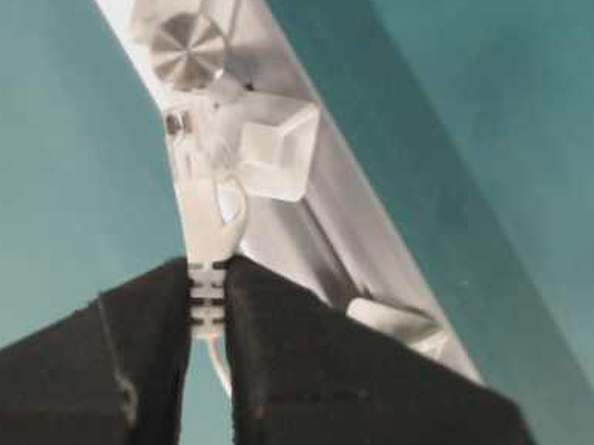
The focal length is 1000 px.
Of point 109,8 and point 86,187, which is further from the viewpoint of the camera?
point 86,187

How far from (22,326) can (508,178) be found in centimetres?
11.9

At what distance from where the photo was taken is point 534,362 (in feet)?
0.76

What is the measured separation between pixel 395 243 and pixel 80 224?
3.04 inches

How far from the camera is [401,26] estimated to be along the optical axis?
0.23 m

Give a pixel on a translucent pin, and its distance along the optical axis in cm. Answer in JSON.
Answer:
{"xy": [283, 152], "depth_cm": 19.4}

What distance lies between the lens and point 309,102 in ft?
0.64

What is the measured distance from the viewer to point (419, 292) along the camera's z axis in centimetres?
20.1

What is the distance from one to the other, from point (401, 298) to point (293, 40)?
67 millimetres

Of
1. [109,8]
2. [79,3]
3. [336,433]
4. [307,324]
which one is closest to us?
[336,433]

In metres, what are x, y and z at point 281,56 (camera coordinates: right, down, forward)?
(-0.003, -0.033, 0.197)

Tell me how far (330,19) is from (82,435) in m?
0.17

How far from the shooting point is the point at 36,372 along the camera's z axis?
0.09m

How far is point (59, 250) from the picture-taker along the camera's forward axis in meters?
0.23

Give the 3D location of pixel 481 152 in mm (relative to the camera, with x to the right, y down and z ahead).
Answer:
(42, -16, 231)

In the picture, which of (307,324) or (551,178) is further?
(551,178)

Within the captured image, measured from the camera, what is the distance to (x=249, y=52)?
0.20 m

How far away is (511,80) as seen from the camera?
0.23 m
